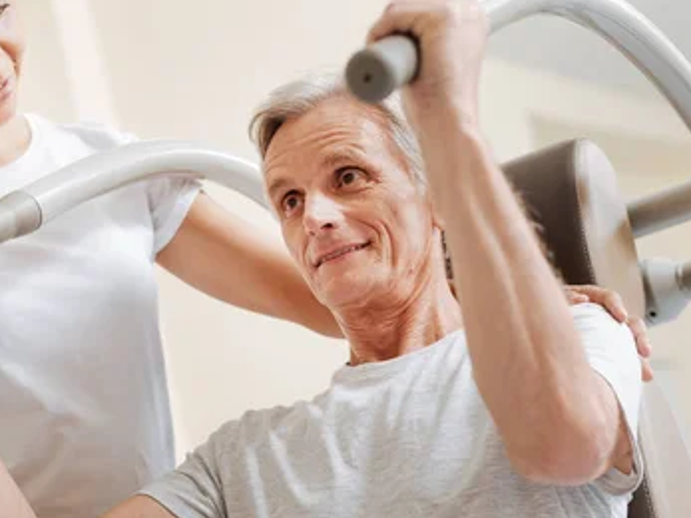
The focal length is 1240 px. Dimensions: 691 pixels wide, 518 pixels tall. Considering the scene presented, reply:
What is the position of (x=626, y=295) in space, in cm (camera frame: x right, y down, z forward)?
(33, 4, 146)

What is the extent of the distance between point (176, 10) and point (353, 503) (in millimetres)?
3439

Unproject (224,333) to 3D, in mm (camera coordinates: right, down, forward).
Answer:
(-409, 251, 4145)

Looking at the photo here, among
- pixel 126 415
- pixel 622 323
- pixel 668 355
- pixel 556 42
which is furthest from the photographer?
pixel 668 355

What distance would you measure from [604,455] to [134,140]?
2.49 ft

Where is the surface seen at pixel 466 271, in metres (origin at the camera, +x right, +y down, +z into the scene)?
(0.10, 0.01, 0.99)

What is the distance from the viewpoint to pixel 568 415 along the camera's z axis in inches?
40.2

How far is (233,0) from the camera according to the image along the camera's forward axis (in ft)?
14.2

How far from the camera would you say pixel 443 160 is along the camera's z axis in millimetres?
975

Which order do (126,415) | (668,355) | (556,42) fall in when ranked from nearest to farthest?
(126,415) → (556,42) → (668,355)

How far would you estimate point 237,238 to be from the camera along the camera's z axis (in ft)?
5.37

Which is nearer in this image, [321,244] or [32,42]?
[321,244]

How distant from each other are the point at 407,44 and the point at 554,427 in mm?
338

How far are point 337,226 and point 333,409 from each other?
0.20m

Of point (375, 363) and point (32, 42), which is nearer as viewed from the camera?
point (375, 363)

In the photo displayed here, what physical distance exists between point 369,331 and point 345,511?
23 cm

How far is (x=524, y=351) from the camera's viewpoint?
100 centimetres

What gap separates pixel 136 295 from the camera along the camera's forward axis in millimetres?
1531

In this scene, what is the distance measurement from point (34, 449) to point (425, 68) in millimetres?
740

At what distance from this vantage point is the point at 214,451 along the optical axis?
1.41 m

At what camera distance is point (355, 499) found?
1256 millimetres

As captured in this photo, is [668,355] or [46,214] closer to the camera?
[46,214]

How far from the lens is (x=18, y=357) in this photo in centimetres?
143
